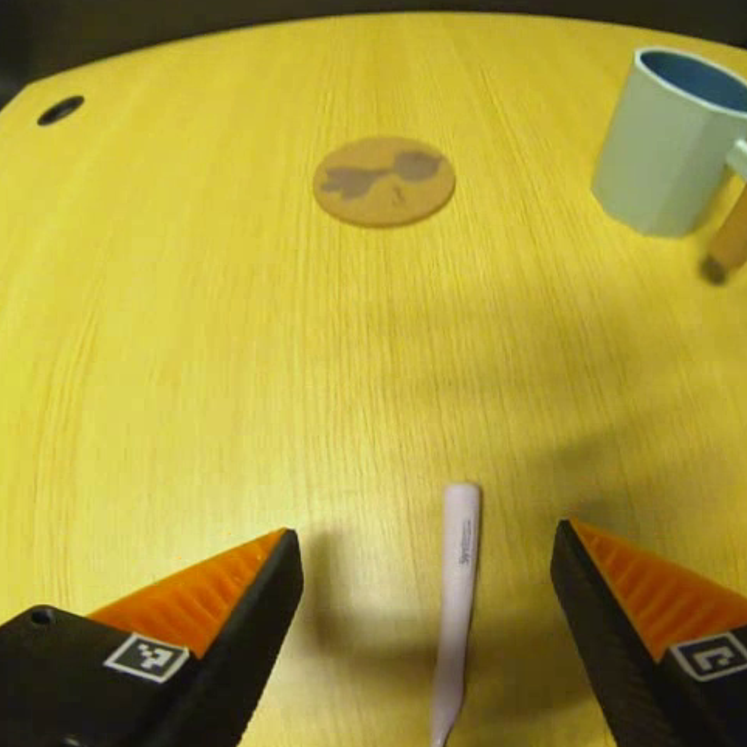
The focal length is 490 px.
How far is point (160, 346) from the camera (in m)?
0.21
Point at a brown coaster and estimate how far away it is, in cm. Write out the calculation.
Pixel: (385, 182)
Endpoints: (313, 181), (454, 181)
Apparent span = 454 - 313 = 141 px
Physical span ≈ 8.3 cm
Distance from the camera = focal length * physical span / apparent span = 490 * 8.3 / 141 = 28.8 cm
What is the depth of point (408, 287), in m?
0.24
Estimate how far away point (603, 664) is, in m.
0.09
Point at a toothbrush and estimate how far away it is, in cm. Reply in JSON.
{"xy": [461, 496], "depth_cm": 17.9}
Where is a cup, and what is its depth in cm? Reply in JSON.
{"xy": [687, 117], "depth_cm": 19.3}
